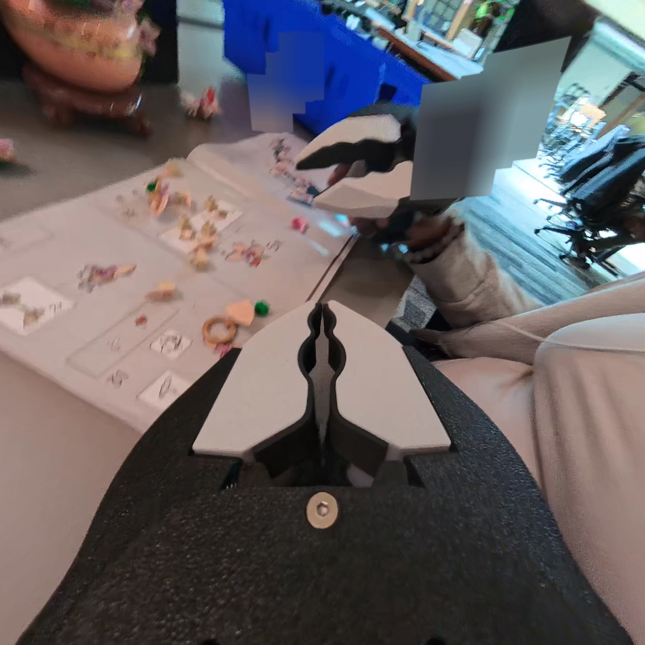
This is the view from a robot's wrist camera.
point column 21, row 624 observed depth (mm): 86
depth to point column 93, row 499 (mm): 108
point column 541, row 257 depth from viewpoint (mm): 2559
